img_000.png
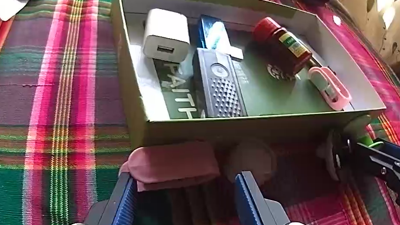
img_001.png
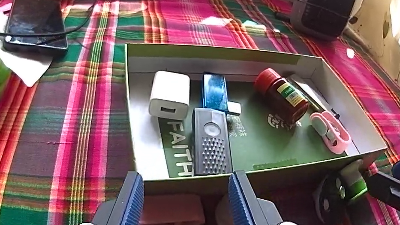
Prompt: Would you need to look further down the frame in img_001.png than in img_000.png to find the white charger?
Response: yes

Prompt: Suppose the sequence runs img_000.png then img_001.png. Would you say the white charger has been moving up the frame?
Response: no

